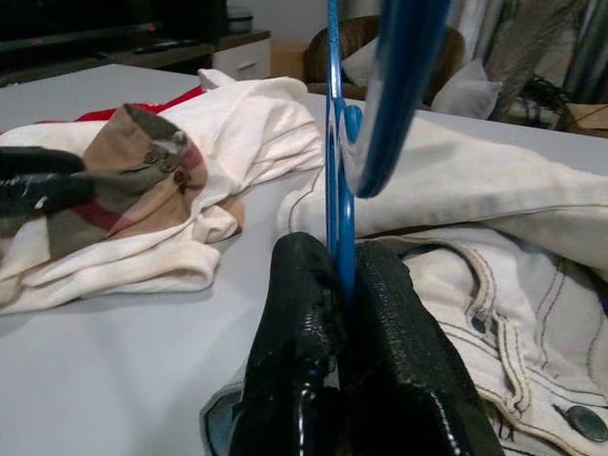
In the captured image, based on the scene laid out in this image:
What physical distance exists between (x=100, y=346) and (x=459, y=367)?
228mm

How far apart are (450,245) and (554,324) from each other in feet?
0.231

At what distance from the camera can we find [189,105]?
0.388m

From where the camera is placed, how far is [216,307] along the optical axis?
261mm

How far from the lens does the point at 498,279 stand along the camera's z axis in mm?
214

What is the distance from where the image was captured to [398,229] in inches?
10.24

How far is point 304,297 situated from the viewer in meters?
0.066

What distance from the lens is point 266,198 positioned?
14.67 inches

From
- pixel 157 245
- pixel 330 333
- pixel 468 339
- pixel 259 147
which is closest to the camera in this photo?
pixel 330 333

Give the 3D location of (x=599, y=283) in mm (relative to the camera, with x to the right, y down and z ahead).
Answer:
(184, 35, 248)

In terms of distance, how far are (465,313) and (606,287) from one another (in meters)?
0.114

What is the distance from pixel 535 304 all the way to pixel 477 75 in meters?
1.149

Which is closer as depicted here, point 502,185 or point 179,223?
point 502,185

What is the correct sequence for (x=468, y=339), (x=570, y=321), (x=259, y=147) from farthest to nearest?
(x=259, y=147) → (x=570, y=321) → (x=468, y=339)

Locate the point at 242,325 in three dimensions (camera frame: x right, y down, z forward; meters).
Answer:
(-0.039, 0.061, 0.249)

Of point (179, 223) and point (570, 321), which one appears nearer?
point (570, 321)

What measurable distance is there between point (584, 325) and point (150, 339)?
250mm

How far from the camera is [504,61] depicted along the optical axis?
3.797 ft

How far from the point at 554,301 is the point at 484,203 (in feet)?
0.240

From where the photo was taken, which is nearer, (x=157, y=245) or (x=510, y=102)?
(x=157, y=245)

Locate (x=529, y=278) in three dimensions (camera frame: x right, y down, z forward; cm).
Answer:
(13.2, 2.9, 23.4)

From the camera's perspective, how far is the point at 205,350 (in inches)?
9.18

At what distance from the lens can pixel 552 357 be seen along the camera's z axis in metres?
0.203
